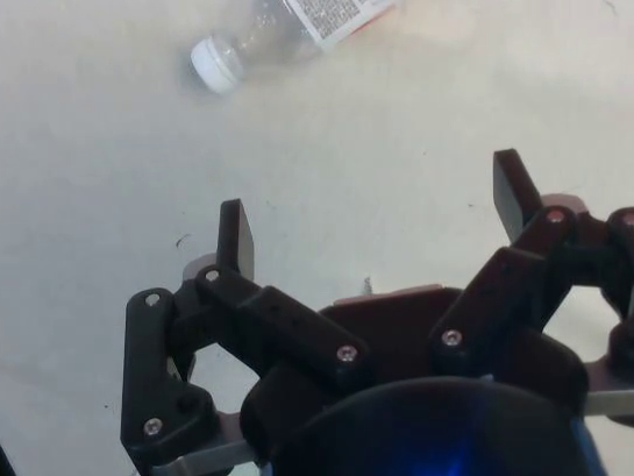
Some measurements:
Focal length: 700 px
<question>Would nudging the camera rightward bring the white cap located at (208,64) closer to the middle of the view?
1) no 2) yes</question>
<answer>1) no</answer>
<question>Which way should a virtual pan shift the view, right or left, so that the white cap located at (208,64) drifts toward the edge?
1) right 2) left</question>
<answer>1) right</answer>
